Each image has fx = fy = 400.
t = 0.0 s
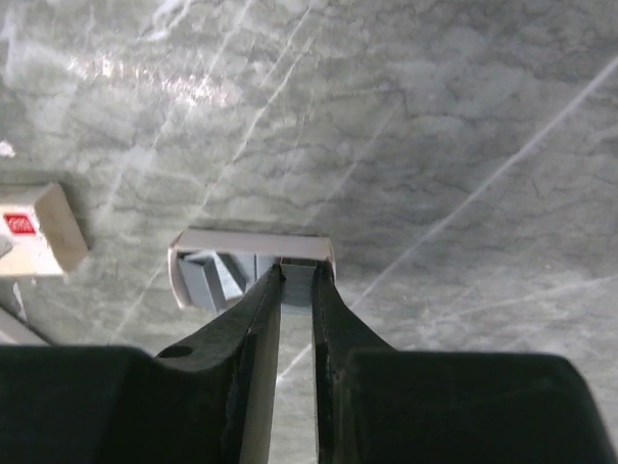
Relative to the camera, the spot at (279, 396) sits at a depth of 21.1cm.
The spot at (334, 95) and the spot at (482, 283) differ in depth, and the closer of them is the spot at (334, 95).
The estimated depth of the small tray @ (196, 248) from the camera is 14.2cm.
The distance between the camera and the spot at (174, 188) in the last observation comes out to 14.1cm.
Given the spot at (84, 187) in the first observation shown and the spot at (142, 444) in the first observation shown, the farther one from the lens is the spot at (84, 187) in the first observation shown.
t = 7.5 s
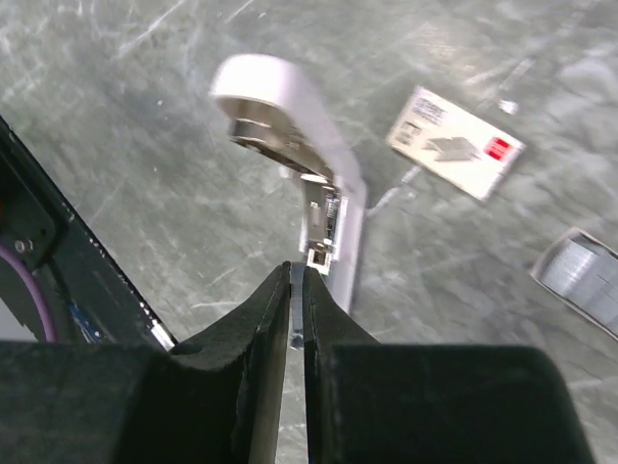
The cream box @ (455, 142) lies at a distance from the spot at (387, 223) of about 5.6cm.
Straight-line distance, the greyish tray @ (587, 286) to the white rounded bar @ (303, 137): 14.5cm.
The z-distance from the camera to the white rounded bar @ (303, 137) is 13.7cm.
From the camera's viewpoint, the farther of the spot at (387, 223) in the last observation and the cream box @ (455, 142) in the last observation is the spot at (387, 223) in the last observation.
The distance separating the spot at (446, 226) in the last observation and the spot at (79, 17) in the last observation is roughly 28.6cm.
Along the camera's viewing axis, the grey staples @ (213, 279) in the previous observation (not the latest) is 14.8cm out.
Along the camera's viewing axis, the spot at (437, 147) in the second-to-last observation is 12.9cm out.
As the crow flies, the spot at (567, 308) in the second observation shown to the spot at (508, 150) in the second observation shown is 8.4cm.
